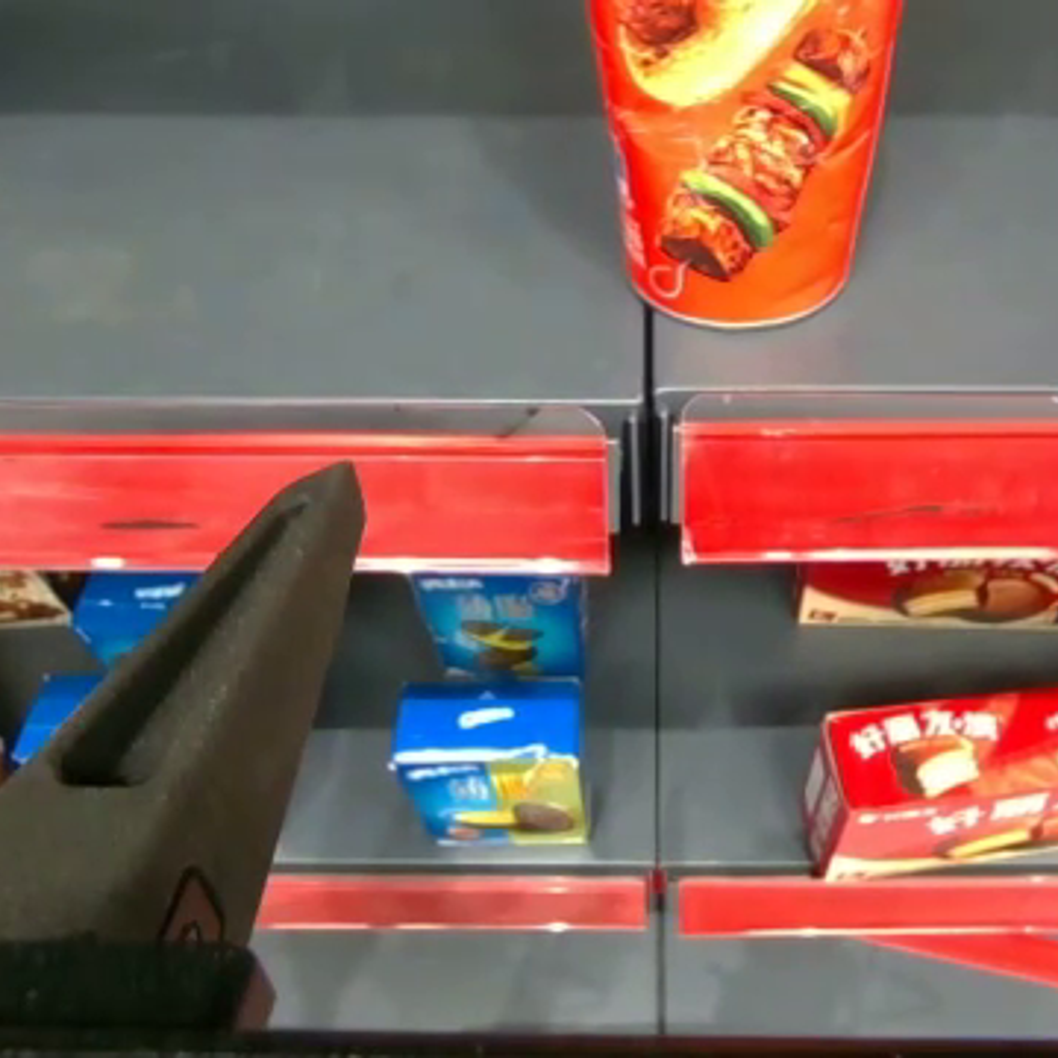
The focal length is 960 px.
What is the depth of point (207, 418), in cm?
25.4
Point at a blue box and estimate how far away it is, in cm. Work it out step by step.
Pixel: (486, 739)
Edges: (392, 764), (577, 764)
Size in pixels = 577 − 392 = 185 px
Real size ≈ 8.7 cm
Distance = focal length × real size ÷ size in pixels = 960 × 8.7 ÷ 185 = 45.1 cm
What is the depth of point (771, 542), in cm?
25.6
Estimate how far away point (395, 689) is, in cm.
58.0
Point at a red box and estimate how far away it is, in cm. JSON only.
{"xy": [956, 780], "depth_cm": 46.3}
